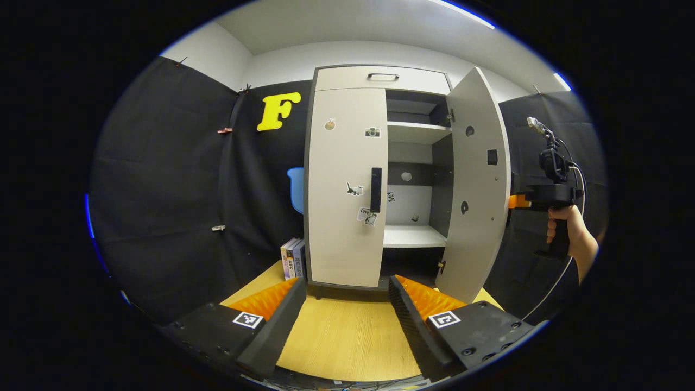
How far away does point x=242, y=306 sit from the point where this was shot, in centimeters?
Approximately 7.7 centimeters.

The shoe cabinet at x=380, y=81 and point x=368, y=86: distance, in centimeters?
About 5.3 centimeters apart.

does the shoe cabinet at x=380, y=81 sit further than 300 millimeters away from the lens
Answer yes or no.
Yes

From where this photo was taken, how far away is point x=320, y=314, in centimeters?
I'd say 54.6 centimeters.

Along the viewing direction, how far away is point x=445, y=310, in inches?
Somewhere near 2.9 inches.

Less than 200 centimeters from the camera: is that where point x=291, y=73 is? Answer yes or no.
Yes

